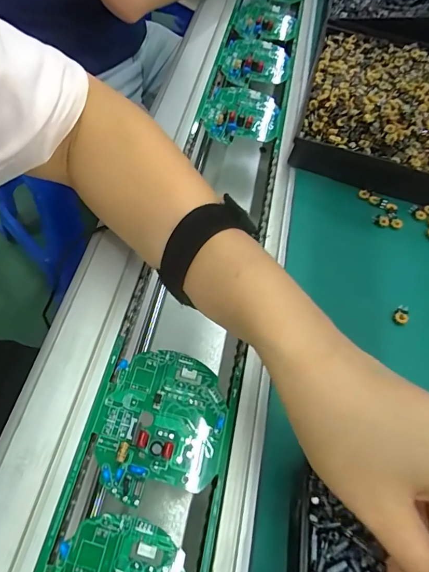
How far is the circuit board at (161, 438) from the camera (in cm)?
27.3
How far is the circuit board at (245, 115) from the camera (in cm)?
44.9
